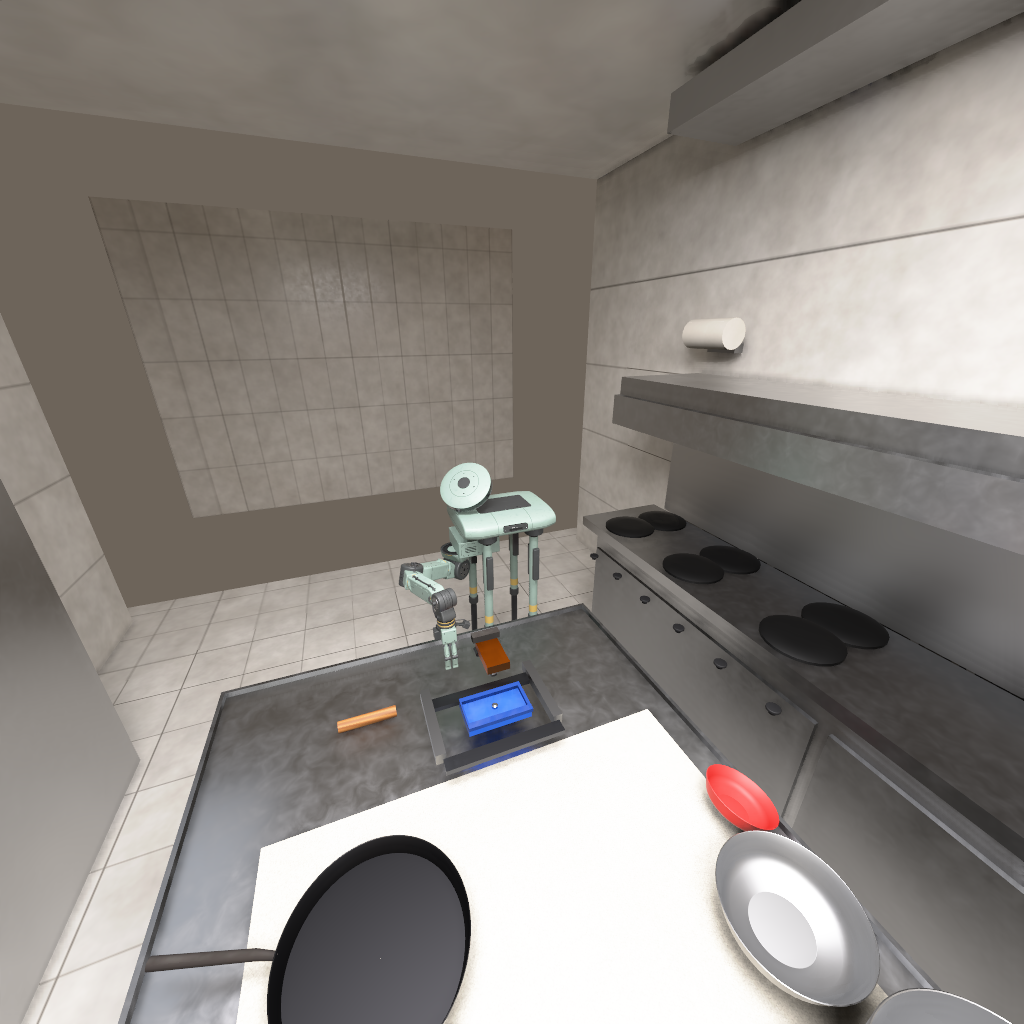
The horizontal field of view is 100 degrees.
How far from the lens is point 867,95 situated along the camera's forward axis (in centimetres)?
170.4

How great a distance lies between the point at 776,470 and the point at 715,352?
124.7 cm

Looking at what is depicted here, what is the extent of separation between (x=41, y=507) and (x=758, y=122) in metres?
4.381

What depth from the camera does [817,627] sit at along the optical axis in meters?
1.747

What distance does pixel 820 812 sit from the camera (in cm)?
160.9

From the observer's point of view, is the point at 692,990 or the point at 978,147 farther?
the point at 978,147

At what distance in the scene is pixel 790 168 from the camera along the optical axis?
2.017 meters

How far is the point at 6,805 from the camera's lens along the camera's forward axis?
145.7 centimetres

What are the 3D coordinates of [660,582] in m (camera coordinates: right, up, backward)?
(0.769, -0.365, -2.207)

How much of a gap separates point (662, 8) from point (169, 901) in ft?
10.272

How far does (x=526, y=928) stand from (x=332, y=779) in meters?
0.639

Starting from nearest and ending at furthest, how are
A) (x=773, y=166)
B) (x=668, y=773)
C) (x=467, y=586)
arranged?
(x=668, y=773), (x=773, y=166), (x=467, y=586)

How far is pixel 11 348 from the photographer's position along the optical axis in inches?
99.20

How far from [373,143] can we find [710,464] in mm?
2943

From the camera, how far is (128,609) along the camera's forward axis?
3.484 m

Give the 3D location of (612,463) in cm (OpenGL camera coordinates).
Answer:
(88.8, 42.8, -376.4)

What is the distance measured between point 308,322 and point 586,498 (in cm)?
375.8

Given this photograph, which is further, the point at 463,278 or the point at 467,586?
the point at 463,278

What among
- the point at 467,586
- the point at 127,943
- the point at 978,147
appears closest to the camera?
the point at 978,147

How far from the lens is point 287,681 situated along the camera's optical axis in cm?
155.2

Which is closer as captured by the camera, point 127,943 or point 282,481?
point 127,943

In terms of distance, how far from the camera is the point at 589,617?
6.220 ft

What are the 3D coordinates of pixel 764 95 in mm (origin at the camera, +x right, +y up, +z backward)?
(1031, 1700, -1740)
